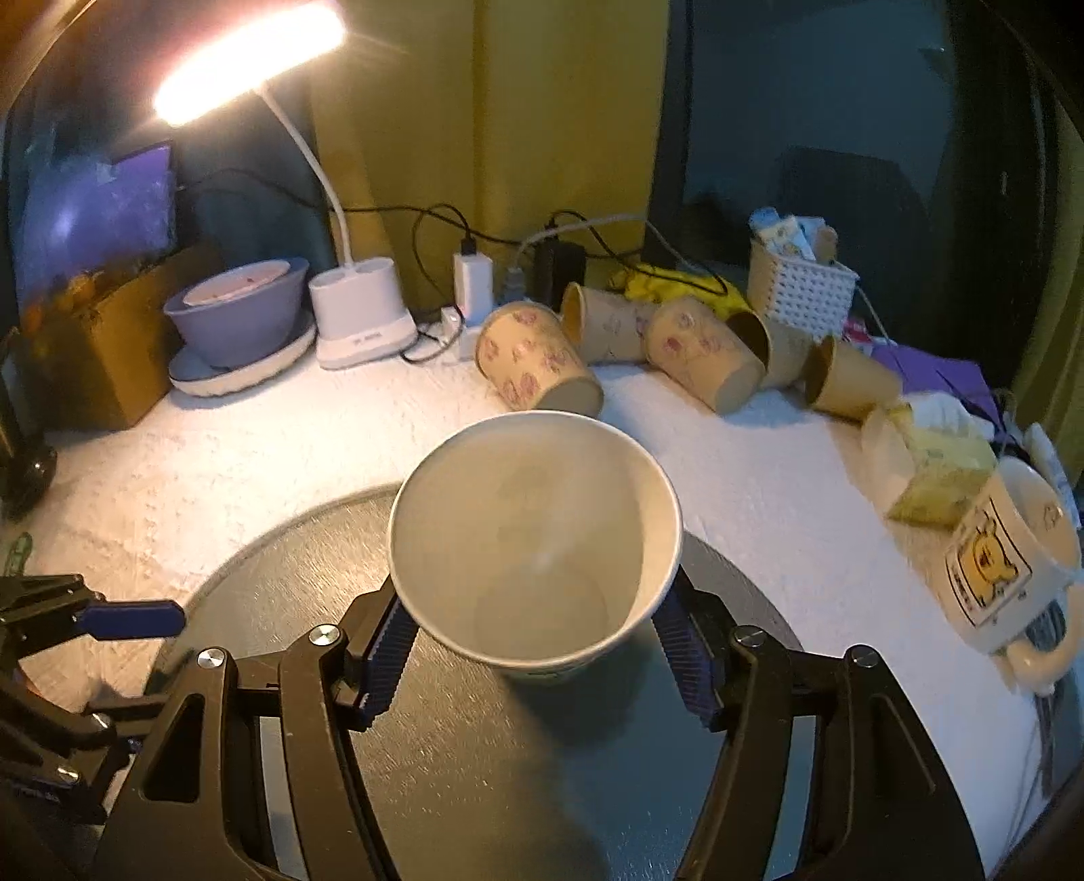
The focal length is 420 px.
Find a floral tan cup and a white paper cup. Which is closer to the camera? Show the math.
Floral tan cup: pixel (525, 353), depth ≈ 25.9 cm
White paper cup: pixel (536, 533), depth ≈ 13.1 cm
Depths: 13.1 < 25.9
Closer to the camera: white paper cup
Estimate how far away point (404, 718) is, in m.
0.13
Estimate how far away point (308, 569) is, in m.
0.18
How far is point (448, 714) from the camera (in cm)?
13.4
